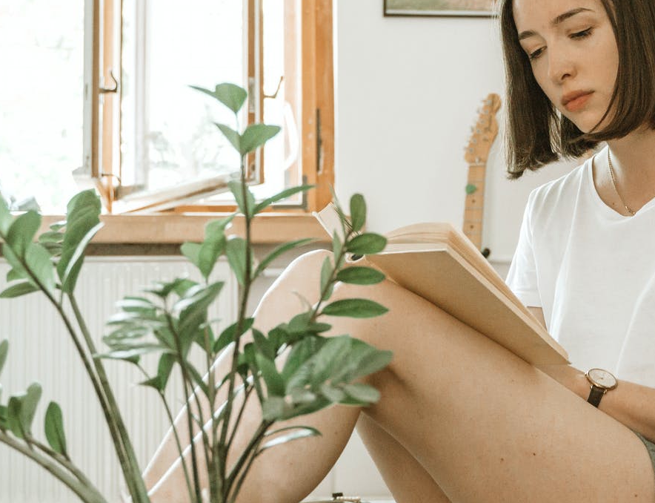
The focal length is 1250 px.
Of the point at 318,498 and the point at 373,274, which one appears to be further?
the point at 318,498

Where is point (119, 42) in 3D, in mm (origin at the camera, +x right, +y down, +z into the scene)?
(-492, -495, 3004)

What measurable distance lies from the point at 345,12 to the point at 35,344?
1.12 metres

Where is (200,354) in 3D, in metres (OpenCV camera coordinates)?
(-0.31, 0.25, 3.03)

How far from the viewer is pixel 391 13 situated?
3.13 metres

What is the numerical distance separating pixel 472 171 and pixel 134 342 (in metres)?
2.28

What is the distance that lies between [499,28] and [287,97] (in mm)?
1868

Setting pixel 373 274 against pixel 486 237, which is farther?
pixel 486 237

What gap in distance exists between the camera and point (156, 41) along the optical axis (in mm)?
2958

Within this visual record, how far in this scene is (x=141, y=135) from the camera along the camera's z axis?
2933 millimetres

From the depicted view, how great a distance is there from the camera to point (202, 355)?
2943 millimetres

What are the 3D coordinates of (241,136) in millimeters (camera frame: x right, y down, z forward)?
(-59, -79, 857)

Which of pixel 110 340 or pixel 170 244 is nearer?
pixel 110 340

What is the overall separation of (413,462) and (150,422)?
191cm

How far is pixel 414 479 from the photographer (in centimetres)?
121

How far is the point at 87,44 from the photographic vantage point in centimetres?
291

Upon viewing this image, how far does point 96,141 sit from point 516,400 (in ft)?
6.64

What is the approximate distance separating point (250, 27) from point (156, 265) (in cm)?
72

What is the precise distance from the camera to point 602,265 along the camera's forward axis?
135 centimetres

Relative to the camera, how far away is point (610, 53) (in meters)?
1.36

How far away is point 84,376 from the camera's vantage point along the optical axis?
10.3 feet
